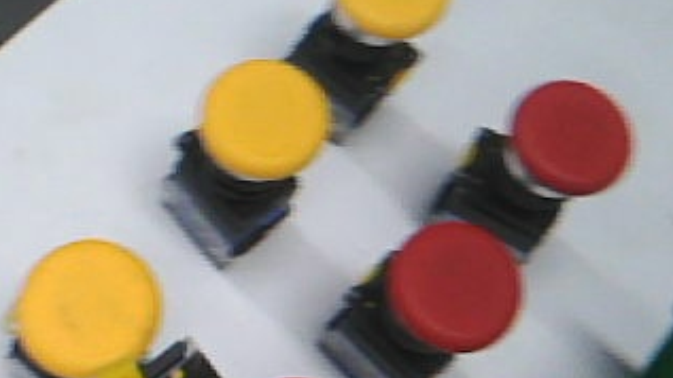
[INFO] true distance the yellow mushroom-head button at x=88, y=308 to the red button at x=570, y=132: 15.3 cm.
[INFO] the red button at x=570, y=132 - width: 3.5 cm.
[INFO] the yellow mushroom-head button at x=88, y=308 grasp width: 3.9 cm.
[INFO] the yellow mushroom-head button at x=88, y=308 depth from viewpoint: 27.2 cm.
